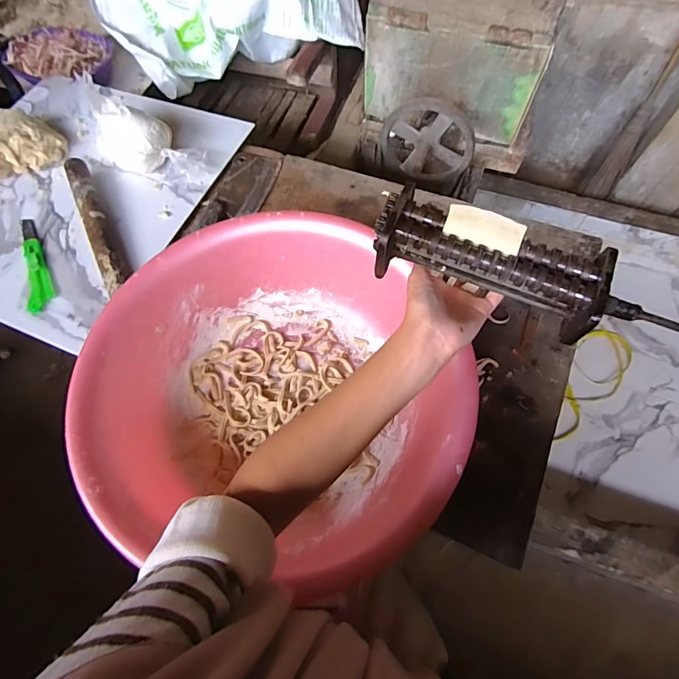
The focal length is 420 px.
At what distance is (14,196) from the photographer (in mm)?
715

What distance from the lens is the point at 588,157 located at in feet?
5.427

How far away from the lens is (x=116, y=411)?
46.2 centimetres

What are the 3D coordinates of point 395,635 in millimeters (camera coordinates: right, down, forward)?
(58, 303, 429)

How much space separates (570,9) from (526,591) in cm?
175.3

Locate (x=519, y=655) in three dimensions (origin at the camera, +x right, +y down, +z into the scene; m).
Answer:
(0.494, 0.869, 1.150)

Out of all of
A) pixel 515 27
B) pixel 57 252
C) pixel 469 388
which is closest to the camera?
pixel 469 388

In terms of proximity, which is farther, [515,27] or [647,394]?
[647,394]

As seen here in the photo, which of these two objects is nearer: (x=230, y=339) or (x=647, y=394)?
(x=230, y=339)

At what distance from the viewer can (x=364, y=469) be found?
1.621 feet

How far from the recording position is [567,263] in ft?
1.061

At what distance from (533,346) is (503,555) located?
259 millimetres

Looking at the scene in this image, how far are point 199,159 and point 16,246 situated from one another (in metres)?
0.319

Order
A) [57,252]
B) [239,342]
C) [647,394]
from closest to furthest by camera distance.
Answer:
[239,342] < [57,252] < [647,394]

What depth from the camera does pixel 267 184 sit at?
705 mm

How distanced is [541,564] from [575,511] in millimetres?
186

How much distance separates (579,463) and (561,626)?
1.461 ft

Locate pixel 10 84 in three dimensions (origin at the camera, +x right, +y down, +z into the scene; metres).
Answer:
(-0.673, -0.521, 0.855)

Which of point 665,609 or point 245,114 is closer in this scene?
point 665,609

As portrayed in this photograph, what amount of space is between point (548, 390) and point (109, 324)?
536mm

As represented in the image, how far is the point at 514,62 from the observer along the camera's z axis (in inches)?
30.90

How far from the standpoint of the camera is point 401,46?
837 mm

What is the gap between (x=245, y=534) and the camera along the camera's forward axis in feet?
0.954
